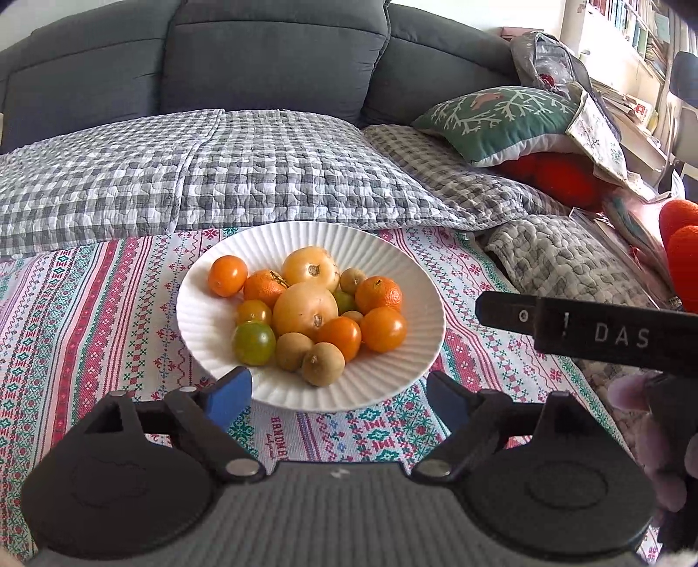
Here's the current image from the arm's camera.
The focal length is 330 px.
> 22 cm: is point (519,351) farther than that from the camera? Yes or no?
Yes
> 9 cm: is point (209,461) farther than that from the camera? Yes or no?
No
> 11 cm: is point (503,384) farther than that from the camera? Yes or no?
Yes
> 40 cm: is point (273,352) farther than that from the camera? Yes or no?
No
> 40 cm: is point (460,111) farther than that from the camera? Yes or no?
Yes
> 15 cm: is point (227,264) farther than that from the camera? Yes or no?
Yes
